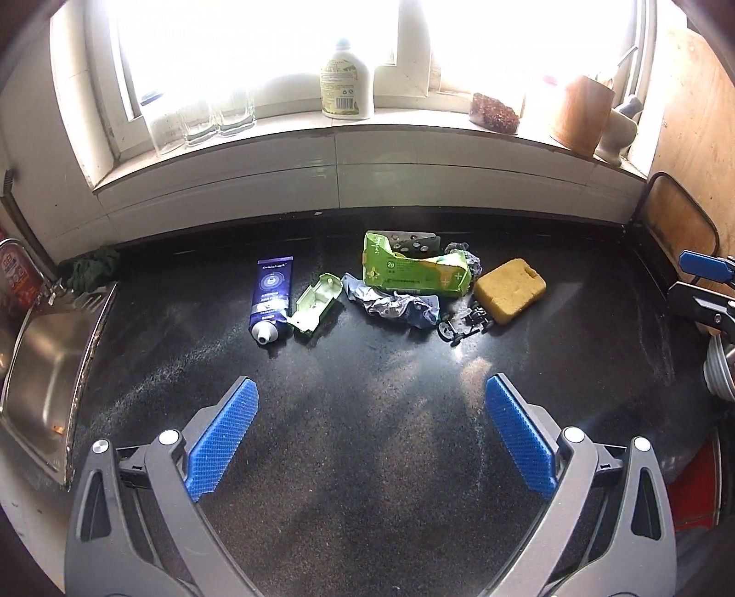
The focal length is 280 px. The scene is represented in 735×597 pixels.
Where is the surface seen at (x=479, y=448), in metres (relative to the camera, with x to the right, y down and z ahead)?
(0.113, 0.155, 0.244)

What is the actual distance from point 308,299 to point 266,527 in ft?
0.88

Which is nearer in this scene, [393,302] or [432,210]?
[393,302]

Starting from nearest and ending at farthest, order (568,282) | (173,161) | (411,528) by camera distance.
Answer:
(411,528) < (173,161) < (568,282)

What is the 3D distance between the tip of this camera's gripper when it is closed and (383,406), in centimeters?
16.6

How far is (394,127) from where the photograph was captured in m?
0.32

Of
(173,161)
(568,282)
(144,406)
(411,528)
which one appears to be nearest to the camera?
(411,528)

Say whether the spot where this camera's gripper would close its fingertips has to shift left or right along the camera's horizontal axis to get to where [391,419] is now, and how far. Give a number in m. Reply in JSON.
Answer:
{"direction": "right", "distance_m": 0.023}

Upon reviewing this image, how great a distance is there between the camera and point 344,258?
16.08 inches

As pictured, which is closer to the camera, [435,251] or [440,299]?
[440,299]

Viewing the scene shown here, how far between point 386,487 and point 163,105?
1.887ft

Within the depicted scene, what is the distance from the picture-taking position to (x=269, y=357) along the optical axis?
0.31 metres

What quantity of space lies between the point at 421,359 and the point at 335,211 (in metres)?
0.25

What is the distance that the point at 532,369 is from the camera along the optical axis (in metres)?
0.30

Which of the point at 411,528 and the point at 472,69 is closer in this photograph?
the point at 411,528

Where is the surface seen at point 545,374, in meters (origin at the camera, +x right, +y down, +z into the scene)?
(0.217, 0.095, 0.291)

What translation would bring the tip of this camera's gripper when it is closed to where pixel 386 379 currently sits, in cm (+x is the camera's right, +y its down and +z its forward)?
(1.9, 5.3, 16.5)

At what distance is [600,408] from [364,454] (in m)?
0.31

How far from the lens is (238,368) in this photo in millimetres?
298

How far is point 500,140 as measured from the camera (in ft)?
1.08

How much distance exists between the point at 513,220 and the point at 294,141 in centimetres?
37.2

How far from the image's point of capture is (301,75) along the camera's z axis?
0.31 metres

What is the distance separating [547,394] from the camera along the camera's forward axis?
0.904 ft

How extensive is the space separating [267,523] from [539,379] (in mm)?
341

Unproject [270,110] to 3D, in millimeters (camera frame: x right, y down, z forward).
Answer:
(-153, -292, 350)

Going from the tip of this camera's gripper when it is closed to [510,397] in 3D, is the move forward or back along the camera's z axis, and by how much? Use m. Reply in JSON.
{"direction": "back", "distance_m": 0.042}

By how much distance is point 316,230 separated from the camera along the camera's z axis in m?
0.43
